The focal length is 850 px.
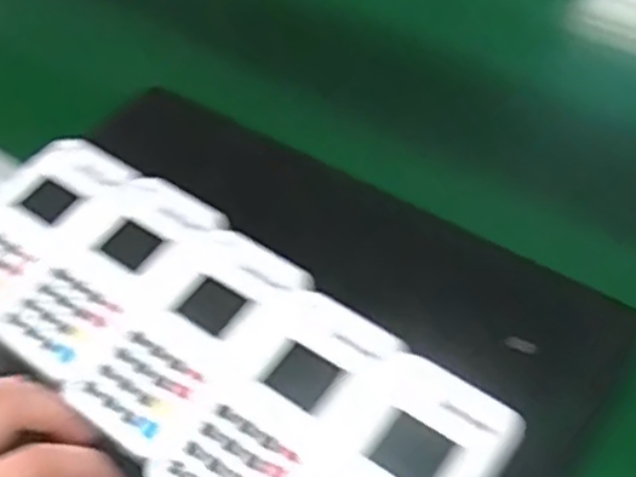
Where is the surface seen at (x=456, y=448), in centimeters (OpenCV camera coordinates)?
(6.1, 9.3, 38.0)

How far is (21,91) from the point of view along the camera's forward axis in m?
1.372

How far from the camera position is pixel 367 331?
0.421m

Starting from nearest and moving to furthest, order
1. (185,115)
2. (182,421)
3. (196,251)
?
(182,421) < (196,251) < (185,115)

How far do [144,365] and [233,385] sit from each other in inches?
1.85

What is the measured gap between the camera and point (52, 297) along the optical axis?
1.470 ft

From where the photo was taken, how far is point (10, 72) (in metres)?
1.343

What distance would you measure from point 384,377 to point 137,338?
0.413 ft

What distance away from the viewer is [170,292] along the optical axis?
442 millimetres

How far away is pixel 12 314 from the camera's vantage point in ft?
1.455

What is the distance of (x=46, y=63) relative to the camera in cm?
133.9

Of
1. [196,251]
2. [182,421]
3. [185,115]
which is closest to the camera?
[182,421]

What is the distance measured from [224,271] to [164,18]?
926mm

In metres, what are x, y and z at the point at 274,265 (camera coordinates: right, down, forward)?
(-0.023, 0.014, 0.448)

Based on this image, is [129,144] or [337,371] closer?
[337,371]

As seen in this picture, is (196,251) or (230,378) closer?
(230,378)

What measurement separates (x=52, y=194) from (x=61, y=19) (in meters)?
0.877

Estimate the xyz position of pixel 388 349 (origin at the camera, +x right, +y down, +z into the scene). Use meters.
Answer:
(0.034, 0.054, 0.413)

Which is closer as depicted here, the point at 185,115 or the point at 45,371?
the point at 45,371

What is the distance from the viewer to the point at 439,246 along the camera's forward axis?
1.535 ft

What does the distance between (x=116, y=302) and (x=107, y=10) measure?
3.044ft

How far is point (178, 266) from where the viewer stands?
0.451 metres

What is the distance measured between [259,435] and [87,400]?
8.9cm
